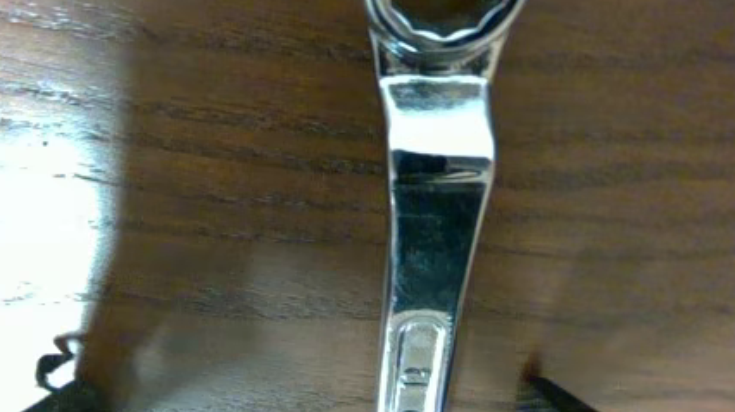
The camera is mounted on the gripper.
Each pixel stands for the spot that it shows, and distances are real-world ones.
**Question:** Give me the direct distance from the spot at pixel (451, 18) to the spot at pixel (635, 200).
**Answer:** approx. 3.8 centimetres

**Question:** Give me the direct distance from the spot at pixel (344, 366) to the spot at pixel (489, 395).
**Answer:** approx. 2.5 centimetres

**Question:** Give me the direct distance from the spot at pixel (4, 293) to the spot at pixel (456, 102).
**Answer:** approx. 7.2 centimetres

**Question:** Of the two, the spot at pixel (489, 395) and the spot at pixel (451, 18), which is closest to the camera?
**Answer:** the spot at pixel (451, 18)

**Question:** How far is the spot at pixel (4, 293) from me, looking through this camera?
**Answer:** approx. 8.0 centimetres

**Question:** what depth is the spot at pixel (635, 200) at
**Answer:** approx. 8.3 centimetres

